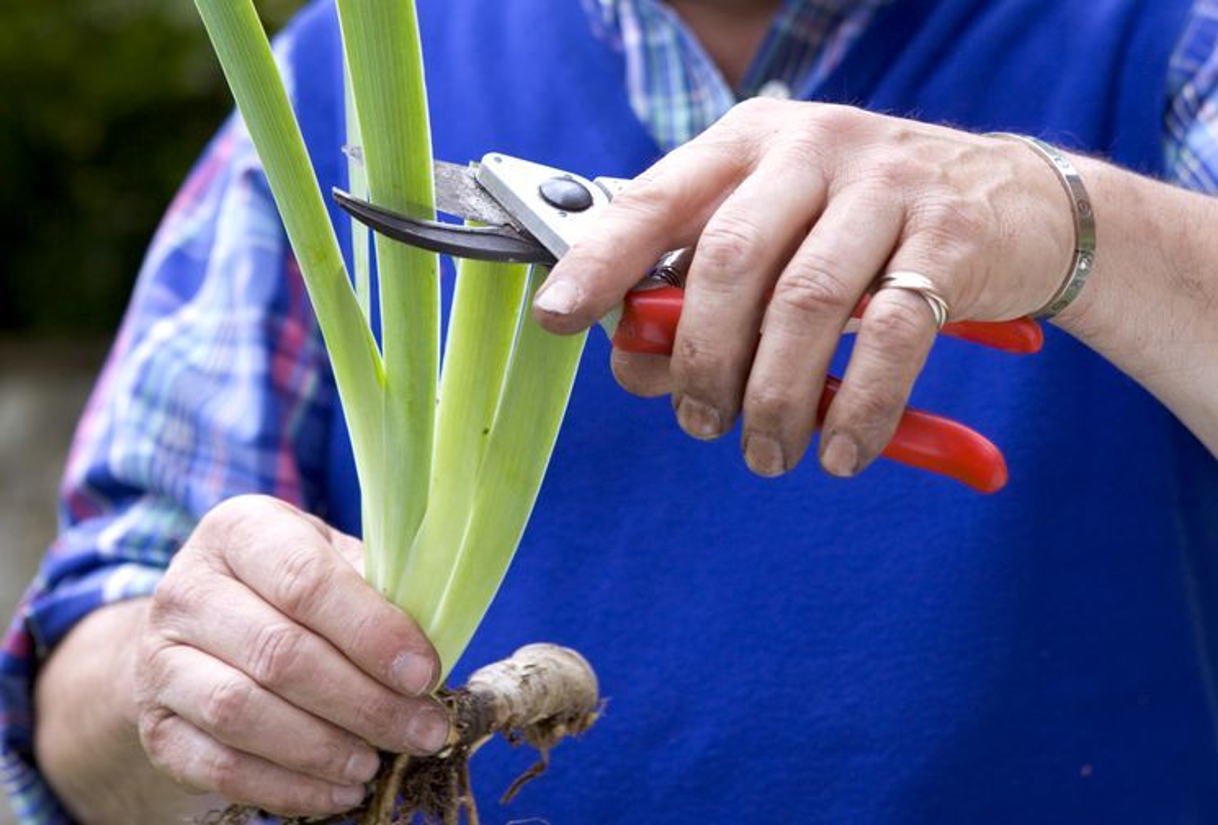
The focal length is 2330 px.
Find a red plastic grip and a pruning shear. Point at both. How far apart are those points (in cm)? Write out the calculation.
Red plastic grip: pixel (669, 299), depth ≈ 65.2 cm
Pruning shear: pixel (653, 306), depth ≈ 65.1 cm
Gap across the image ≈ 0.5 cm
Depth gap = 65.2 − 65.1 = 0.1 cm
Straight-line distance = √(gap across the image² + depth gap²) = √(0.5² + 0.1²) = 0.5 cm
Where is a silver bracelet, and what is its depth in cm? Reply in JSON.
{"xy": [1079, 222], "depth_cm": 68.7}
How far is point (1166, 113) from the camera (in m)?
0.922
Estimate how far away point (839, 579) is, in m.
0.901
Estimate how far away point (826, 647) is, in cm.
89.2
